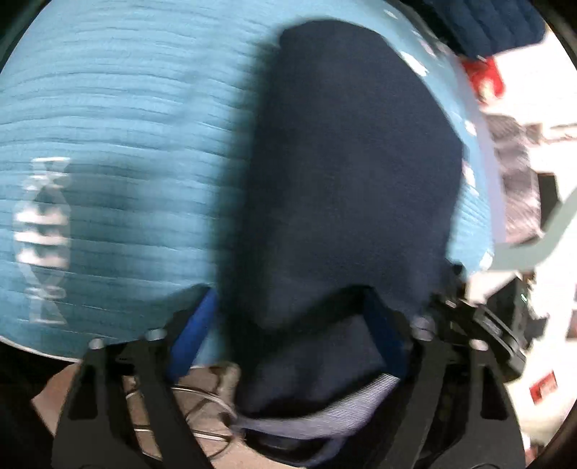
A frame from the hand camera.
larger camera distance the spot at <470, 226> or the spot at <183, 79> = spot at <470, 226>
the spot at <365, 338> depth value (inches) = 5.4
more remote of the spot at <232, 123> and the spot at <123, 259> = spot at <232, 123>
sensor-to-spot at <333, 358> distance (inches) = 5.1
the spot at <263, 377> depth (inches) = 4.5
Euclidean distance the spot at <123, 259> to the spot at <365, 338> (inches) = 6.2
